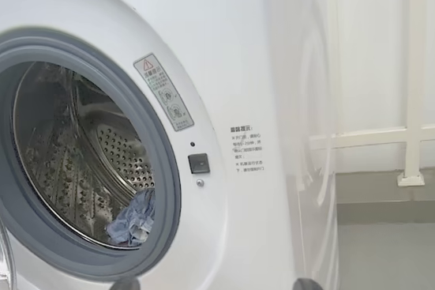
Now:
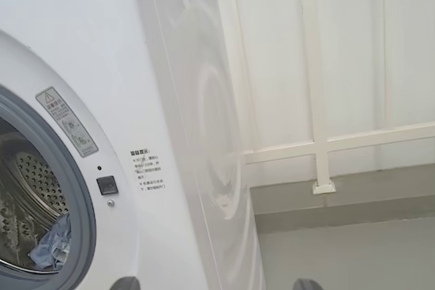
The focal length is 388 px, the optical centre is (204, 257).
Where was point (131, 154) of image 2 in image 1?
[231, 130]
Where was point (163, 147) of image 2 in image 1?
[267, 124]
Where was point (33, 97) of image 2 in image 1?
[131, 64]
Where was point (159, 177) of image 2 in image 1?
[258, 158]
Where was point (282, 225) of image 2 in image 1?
[360, 217]
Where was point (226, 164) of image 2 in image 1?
[319, 148]
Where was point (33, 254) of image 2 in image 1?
[110, 228]
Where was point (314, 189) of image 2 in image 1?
[400, 180]
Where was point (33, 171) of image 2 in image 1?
[112, 144]
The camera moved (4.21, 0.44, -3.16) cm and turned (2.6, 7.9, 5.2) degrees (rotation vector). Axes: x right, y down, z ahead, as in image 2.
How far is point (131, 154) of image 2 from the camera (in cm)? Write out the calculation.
Same point in image 1: (231, 130)
Lens distortion: small
Corrected for the turn = (231, 130) rotated by (-2.6, -7.9, -5.2) degrees = (167, 150)
Disparity in x = 167 - 131 = 36 px
Pixels from centre = 167 - 204 = -37 px
Depth = (focal length * move right - pixels from centre * move ahead) / disparity = (388 * 4.21 - (-37) * (-3.16)) / 36 = (1633.48 - 116.92) / 36 = 1516.56 / 36 = 42.1 cm
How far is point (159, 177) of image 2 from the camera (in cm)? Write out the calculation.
Same point in image 1: (258, 158)
Lens distortion: small
Corrected for the turn = (258, 158) rotated by (-2.6, -7.9, -5.2) degrees = (196, 175)
Disparity in x = 196 - 159 = 37 px
Pixels from centre = 196 - 204 = -8 px
Depth = (focal length * move right - pixels from centre * move ahead) / disparity = (388 * 4.21 - (-8) * (-3.16)) / 37 = (1633.48 - 25.28) / 37 = 1608.2 / 37 = 43.5 cm
